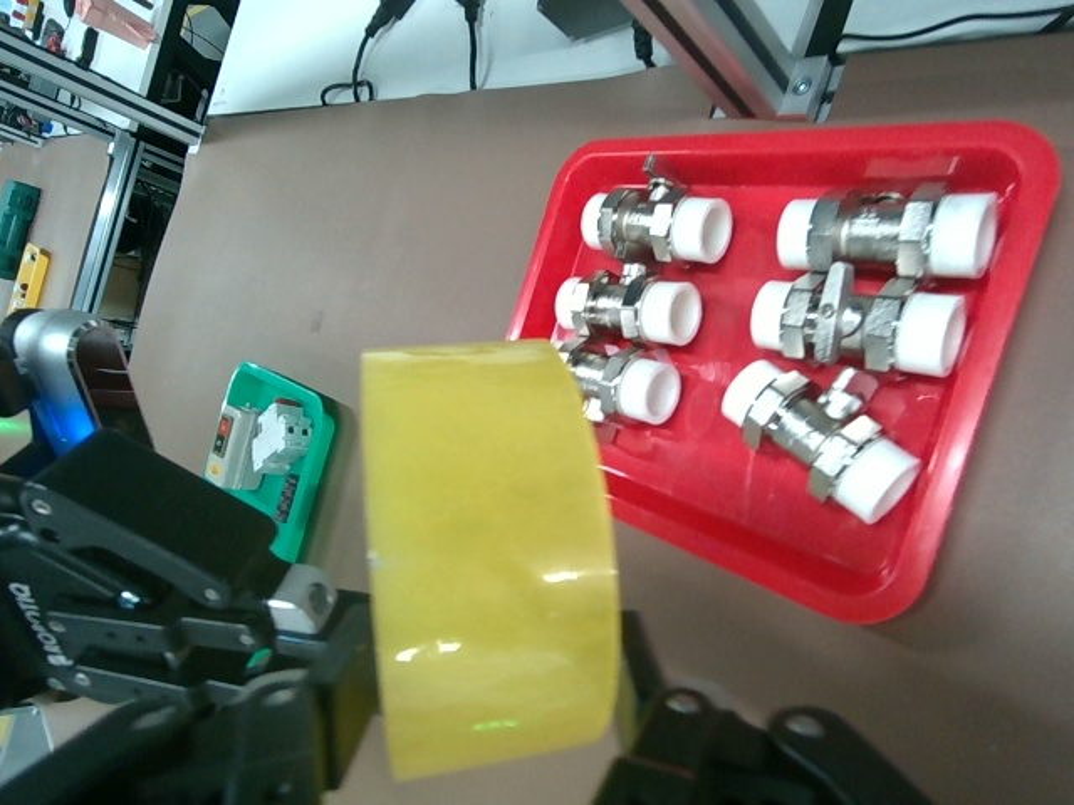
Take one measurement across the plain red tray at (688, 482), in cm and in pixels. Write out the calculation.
Real size ≈ 26.7 cm
Edges: (684, 550), (826, 128)
Size in the image = √((826 - 684)² + (550 - 128)²) = 445 px
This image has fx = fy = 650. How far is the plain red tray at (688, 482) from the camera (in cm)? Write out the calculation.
Distance from the camera = focal length × real size / size in the image = 650 × 26.7 / 445 = 39.0 cm
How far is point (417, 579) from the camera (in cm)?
11.2
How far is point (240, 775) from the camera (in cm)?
9.1
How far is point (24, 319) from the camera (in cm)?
25.0
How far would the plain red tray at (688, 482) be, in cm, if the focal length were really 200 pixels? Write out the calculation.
Distance from the camera = focal length × real size / size in the image = 200 × 26.7 / 445 = 12.0 cm
